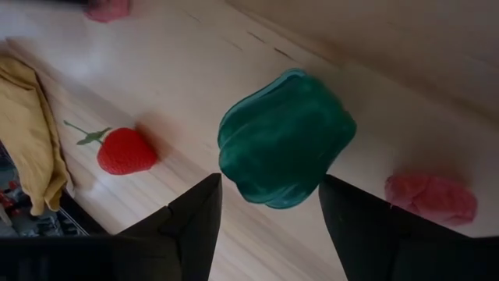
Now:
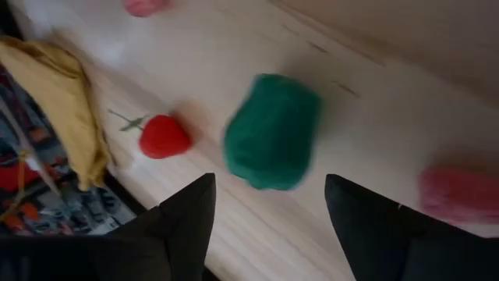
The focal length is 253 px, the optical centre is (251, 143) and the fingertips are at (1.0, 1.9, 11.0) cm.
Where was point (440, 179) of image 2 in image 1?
[407, 182]
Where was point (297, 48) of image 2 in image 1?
[264, 54]
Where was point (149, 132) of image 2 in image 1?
[110, 146]
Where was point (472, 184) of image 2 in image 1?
[437, 186]
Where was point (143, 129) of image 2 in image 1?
[104, 142]
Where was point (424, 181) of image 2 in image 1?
[392, 185]
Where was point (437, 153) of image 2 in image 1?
[400, 157]
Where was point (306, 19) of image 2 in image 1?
[270, 25]
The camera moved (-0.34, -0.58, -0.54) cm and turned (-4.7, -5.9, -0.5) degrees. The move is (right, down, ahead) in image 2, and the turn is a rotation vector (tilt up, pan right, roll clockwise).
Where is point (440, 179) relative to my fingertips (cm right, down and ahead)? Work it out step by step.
Same point in image 1: (407, 182)
Lens distortion: small
Corrected for the turn = (407, 182) rotated by (4.7, 5.9, 0.5) degrees = (443, 165)
Parallax in y = 165 - 179 = -14 px
Pixels from centre = 165 - 143 = 22 px
Depth = (focal length × move down - pixels from centre × move ahead) / parallax = (253 × (-0.58) - 22 × (-0.54)) / (-14) = (-146.74 - (-11.88)) / (-14) = -134.86 / (-14) = 9.6 cm
Right of the camera = (x - centre x) × depth / focal length = (440 - 251) × 9.6 / 253 = 7.2 cm
Down from the camera = (y - centre y) × depth / focal length = (179 - 143) × 9.6 / 253 = 1.4 cm
Offset = (right, down, depth) - fingertips = (7.2, 1.4, 9.6) - (1.0, 1.9, 11.0) = (6.2, -0.5, -1.4) cm
Would the fingertips close on that exact spot? no
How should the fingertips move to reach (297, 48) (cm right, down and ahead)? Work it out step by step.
Same point in image 1: (264, 54)
Lens distortion: small
Corrected for the turn = (264, 54) rotated by (4.7, 5.9, 0.5) degrees = (292, 29)
Parallax in y = 29 - 48 = -19 px
Pixels from centre = 29 - 143 = -114 px
Depth = (focal length × move down - pixels from centre × move ahead) / parallax = (253 × (-0.58) - (-114) × (-0.54)) / (-19) = (-146.74 - 61.56) / (-19) = -208.3 / (-19) = 11.0 cm
Right of the camera = (x - centre x) × depth / focal length = (297 - 251) × 11.0 / 253 = 2.0 cm
Down from the camera = (y - centre y) × depth / focal length = (48 - 143) × 11.0 / 253 = -4.1 cm
Offset = (right, down, depth) - fingertips = (2.0, -4.1, 11.0) - (1.0, 1.9, 11.0) = (1.0, -6.0, 0.0) cm
Would the fingertips close on that exact spot? no
